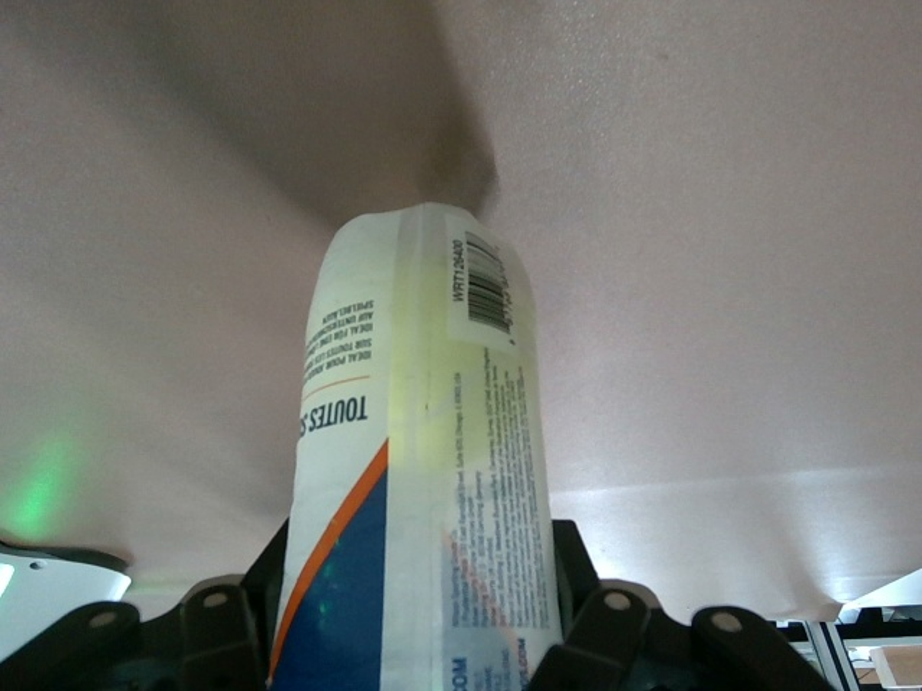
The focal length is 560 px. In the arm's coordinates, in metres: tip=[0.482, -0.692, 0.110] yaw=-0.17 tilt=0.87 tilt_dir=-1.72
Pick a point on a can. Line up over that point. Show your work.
Can: at (418, 448)
Going straight down, the gripper lands at: (429, 267)
Error right in the image ≈ 0.002 m
Error up in the image ≈ 0.062 m (as if seen from straight overhead; perspective puts the point's pixel below the landing spot)
Image right, in the arm's axes = (cos(yaw), sin(yaw)) = (cos(-0.17), sin(-0.17)) = (0.986, -0.169)
Image up, in the arm's axes = (-sin(yaw), cos(yaw)) = (0.169, 0.986)
Move = error right × image right + error up × image up = 0.002 × (0.986, -0.169) + 0.062 × (0.169, 0.986) = (0.012, 0.061) m
New position = tip + move = (0.482, -0.692) + (0.012, 0.061) = (0.494, -0.631) m
Distance to move = √(0.012² + 0.061²) = 0.062 m
Lined up to begin with (within 0.02 m)? 0.062 ≥ 0.02, so no
